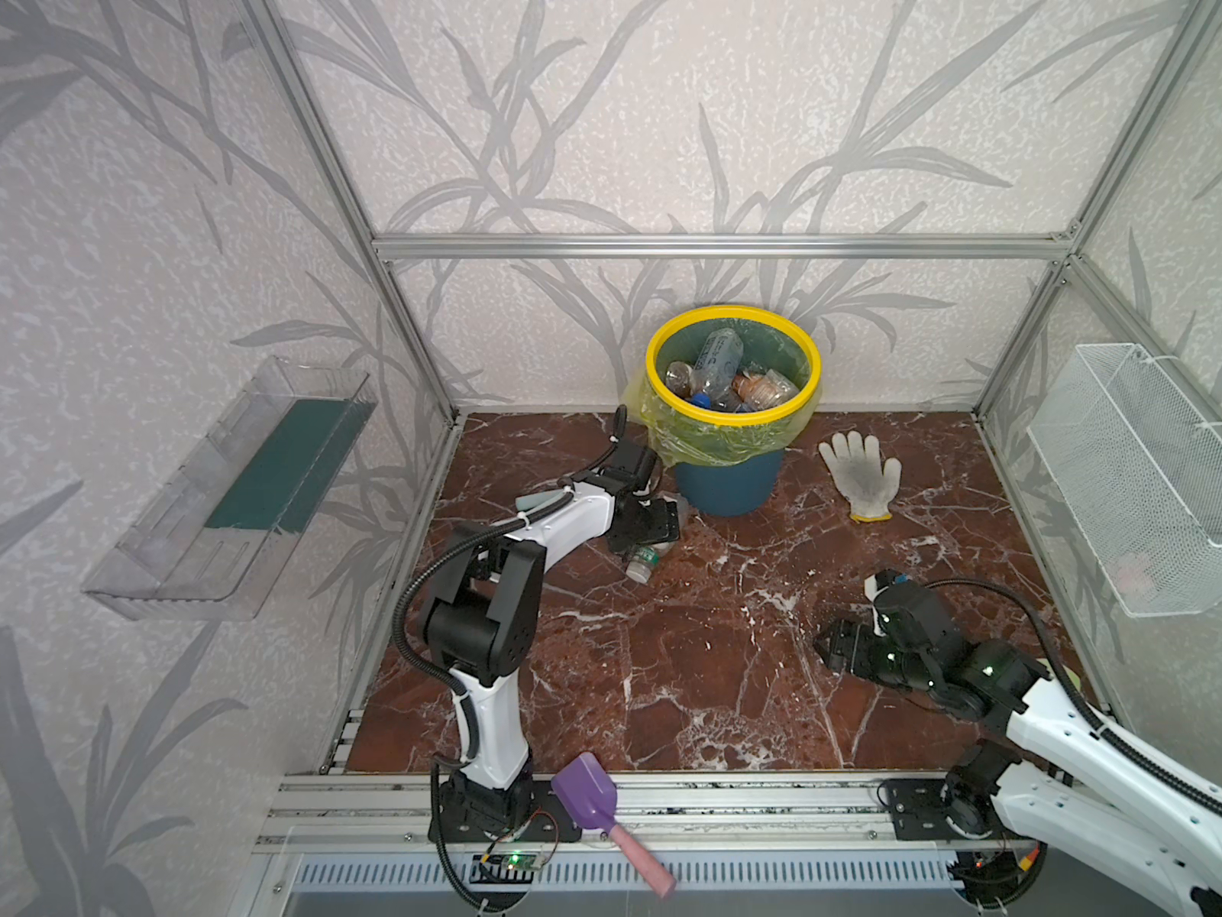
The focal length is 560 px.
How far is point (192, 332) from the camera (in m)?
0.647
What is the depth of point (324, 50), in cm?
76.0
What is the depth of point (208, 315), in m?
0.667
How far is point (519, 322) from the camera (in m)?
1.110
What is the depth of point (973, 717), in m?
0.557
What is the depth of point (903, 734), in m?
0.819
